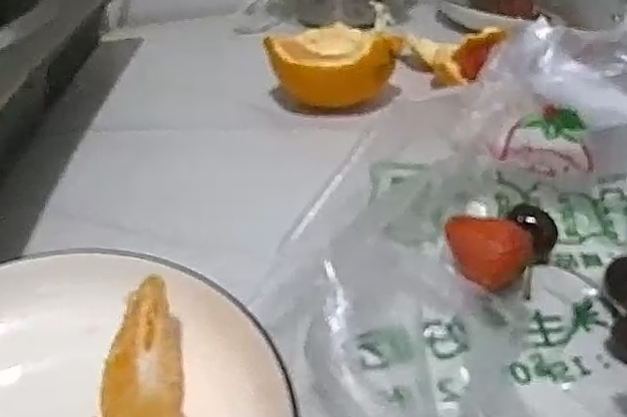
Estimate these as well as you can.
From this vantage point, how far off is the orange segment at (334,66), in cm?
36.7 cm
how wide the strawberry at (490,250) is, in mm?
35 mm
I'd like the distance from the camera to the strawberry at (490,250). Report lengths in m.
0.250 m
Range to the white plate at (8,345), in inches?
8.3 in
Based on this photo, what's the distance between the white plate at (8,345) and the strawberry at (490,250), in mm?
201 mm
